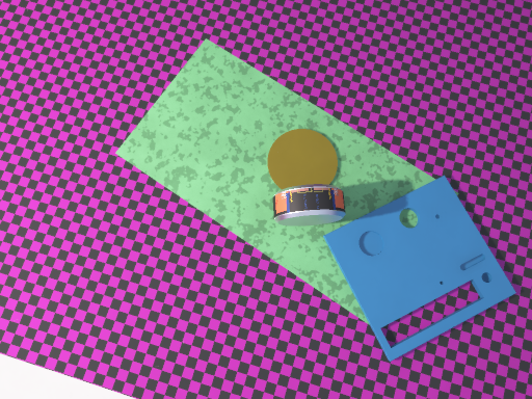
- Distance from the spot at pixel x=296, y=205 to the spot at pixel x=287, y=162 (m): 0.11
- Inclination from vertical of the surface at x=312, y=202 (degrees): 89
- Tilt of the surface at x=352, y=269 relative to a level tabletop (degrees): 0
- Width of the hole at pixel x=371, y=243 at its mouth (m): 0.03
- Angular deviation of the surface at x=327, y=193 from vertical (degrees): 64
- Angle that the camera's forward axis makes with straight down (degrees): 12
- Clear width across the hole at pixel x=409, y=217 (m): 0.03
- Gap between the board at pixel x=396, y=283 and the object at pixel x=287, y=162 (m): 0.05
